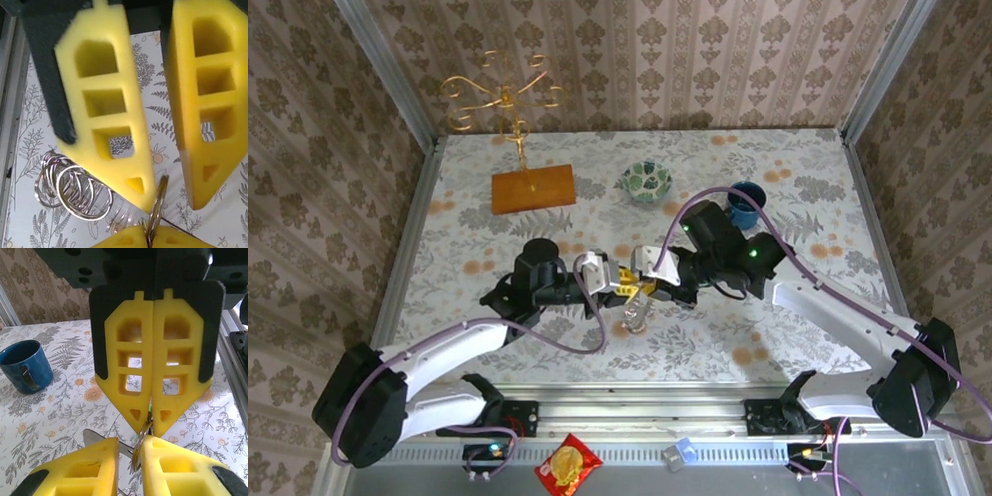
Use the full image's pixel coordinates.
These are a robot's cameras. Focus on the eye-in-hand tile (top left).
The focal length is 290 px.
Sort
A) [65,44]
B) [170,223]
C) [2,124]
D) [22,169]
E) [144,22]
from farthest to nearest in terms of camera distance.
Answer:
[2,124] → [22,169] → [170,223] → [144,22] → [65,44]

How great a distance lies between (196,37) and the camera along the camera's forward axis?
0.080m

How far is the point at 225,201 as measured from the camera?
27.8 cm

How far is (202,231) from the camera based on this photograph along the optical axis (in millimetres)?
267

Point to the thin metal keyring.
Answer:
[161, 191]

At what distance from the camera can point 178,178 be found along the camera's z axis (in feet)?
0.940

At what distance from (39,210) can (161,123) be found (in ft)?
0.498

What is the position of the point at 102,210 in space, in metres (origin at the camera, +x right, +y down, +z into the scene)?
(-0.021, 0.084, 0.274)

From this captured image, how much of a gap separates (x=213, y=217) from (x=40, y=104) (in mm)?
216

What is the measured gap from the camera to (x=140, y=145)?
0.264 feet

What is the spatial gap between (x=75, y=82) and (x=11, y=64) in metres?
0.296

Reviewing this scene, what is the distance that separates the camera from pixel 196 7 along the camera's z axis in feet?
0.238

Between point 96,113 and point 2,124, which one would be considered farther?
point 2,124

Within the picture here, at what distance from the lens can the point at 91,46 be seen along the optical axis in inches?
3.06

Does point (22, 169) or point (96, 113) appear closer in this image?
point (96, 113)

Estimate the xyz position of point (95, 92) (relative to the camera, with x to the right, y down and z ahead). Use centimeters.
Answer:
(-0.8, -0.9, 7.9)

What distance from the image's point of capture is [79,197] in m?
0.278

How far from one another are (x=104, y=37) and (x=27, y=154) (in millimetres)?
246
